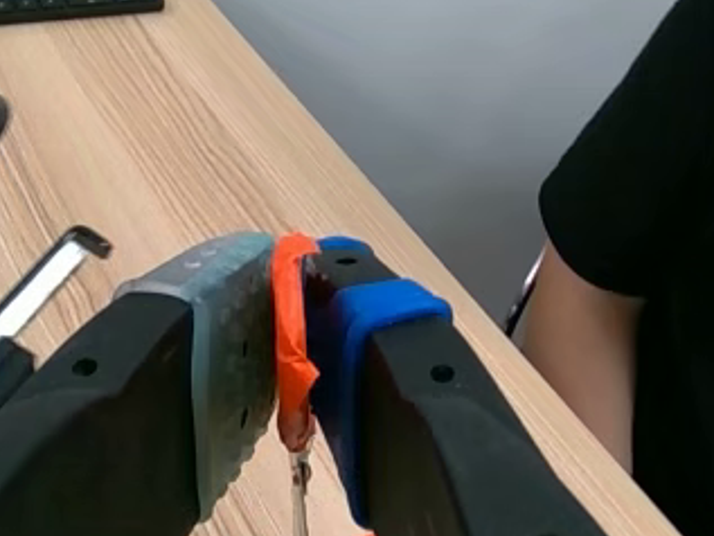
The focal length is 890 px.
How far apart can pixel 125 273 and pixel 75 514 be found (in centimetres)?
46.2

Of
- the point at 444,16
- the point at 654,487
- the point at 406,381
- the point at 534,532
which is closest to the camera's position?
the point at 534,532

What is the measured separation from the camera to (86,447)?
0.261ft

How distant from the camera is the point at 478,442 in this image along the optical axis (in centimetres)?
7.7

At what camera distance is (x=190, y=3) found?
0.759 metres

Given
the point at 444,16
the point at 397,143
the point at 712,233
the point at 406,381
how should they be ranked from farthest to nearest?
1. the point at 397,143
2. the point at 444,16
3. the point at 712,233
4. the point at 406,381

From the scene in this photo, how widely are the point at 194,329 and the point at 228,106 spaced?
0.583 metres

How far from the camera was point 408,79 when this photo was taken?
2.996 feet

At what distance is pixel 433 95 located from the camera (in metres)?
0.922

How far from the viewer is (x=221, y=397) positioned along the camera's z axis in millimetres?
109

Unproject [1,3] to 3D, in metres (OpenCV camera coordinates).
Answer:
(-0.276, -0.206, 0.682)

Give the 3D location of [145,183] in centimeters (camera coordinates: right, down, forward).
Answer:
(-14.0, -5.6, 58.5)

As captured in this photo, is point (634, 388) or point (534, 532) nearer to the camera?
point (534, 532)

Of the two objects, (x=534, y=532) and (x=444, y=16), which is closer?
(x=534, y=532)

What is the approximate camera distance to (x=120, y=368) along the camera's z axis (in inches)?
3.43

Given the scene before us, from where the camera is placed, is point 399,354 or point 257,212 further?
point 257,212

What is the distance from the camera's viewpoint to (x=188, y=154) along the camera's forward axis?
0.615 meters

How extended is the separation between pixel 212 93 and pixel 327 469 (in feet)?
1.098

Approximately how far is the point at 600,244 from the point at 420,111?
1.192 ft

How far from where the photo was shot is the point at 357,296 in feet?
0.346

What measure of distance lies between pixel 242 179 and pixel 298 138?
6.8cm

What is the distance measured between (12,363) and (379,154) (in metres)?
0.759

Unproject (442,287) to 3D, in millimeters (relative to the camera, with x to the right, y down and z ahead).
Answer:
(56, 12, 573)
